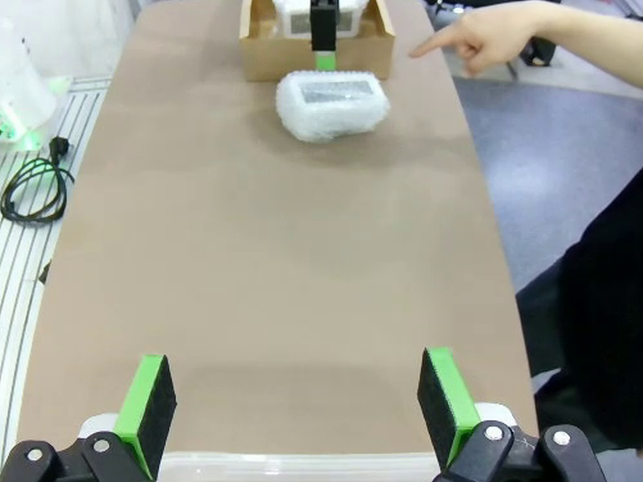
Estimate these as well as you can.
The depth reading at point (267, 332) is 20 in.
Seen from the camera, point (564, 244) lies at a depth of 67 in.
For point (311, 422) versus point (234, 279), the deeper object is point (234, 279).
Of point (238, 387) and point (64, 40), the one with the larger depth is point (64, 40).
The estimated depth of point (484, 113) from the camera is 81 in.
